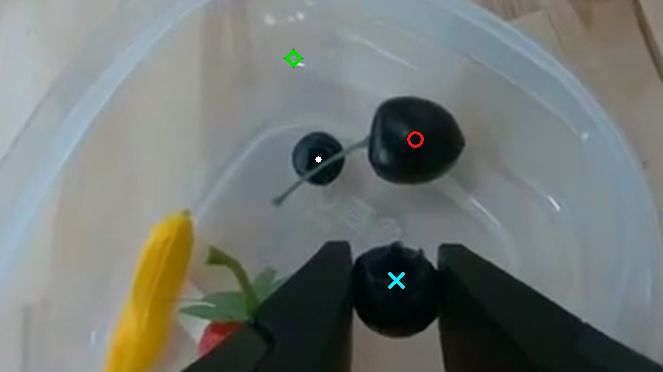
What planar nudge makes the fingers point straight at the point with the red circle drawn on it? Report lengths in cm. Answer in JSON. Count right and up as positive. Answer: {"right_cm": 1.0, "up_cm": 0.5}
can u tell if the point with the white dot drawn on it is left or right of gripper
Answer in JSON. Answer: {"value": "left"}
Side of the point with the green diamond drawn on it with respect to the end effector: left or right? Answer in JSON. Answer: {"value": "left"}
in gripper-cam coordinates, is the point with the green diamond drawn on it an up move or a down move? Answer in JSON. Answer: {"value": "up"}
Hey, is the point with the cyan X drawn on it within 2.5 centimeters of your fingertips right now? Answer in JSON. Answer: {"value": true}
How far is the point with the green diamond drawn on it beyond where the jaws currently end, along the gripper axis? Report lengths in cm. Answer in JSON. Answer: {"value_cm": 11.8}
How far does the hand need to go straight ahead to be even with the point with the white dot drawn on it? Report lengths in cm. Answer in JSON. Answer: {"value_cm": 7.7}
